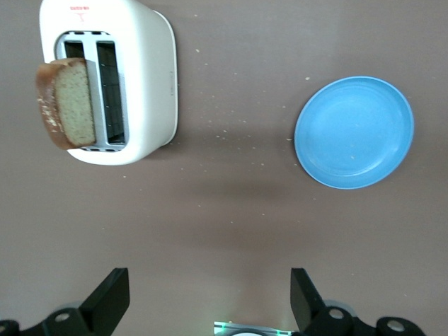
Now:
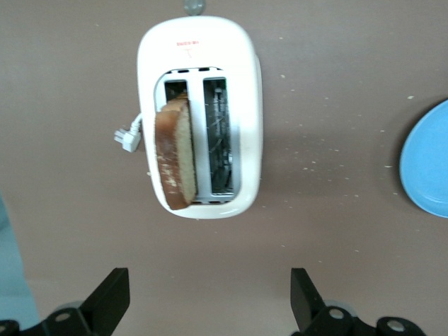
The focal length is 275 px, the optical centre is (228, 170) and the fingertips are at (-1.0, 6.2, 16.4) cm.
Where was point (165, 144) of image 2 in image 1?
[44, 89]
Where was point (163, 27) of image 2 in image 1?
out of view
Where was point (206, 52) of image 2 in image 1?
[96, 18]
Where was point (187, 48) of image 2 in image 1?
[79, 12]
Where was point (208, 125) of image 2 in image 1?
[106, 83]
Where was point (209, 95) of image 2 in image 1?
[113, 58]
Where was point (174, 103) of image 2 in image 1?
[66, 59]
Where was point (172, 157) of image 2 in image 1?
[50, 100]
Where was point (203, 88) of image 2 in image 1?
[97, 49]
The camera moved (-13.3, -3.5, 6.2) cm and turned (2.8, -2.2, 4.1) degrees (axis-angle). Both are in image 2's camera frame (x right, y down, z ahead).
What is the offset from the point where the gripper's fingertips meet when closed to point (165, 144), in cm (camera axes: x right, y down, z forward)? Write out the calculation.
Same point in image 1: (44, 89)
Lens distortion: small
With the camera's turn undone = (44, 89) rotated by (-2.8, 2.2, -4.1) degrees = (56, 118)
Shift in x = 56 - 165 = -109 px
Pixels from centre = 56 - 228 = -172 px
Depth = (focal length * move right - pixels from centre * move ahead) / shift = (275 * (-13.3) - (-172) * 6.2) / (-109) = (-3657.5 - (-1066.4)) / (-109) = -2591.1 / (-109) = 23.8 cm
Right of the camera = (x - centre x) * depth / focal length = (165 - 228) * 23.8 / 275 = -5.5 cm
Down from the camera = (y - centre y) * depth / focal length = (144 - 170) * 23.8 / 275 = -2.3 cm
From the fingertips = (right, down, depth) - fingertips = (-5.5, -2.3, 23.8) - (-1.0, 6.2, 16.4) = (-4.5, -8.5, 7.4) cm
Between the fingers? no
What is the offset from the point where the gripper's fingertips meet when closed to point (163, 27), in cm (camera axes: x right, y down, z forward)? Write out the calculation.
Same point in image 1: out of view, so can't triangulate
Estimated depth ~ 27.2 cm
Right of the camera ~ -6.4 cm
Down from the camera ~ -14.3 cm
From the fingertips = (right, down, depth) - fingertips = (-6.4, -14.3, 27.2) - (-1.0, 6.2, 16.4) = (-5.4, -20.5, 10.8) cm
Between the fingers? no
